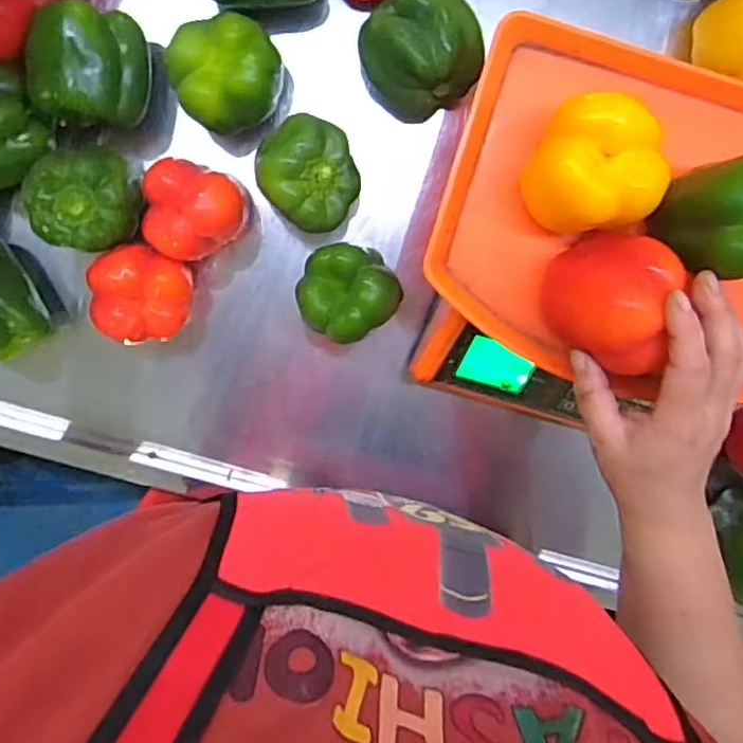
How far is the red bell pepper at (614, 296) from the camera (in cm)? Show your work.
Edge pixels: (541, 286), (687, 286)
Real size ≈ 9.0 cm
Size in the image = 687 - 541 = 146 px
Focal length ≈ 630 px
Depth = focal length * real size / size in the image = 630 * 9.0 / 146 = 38.8 cm
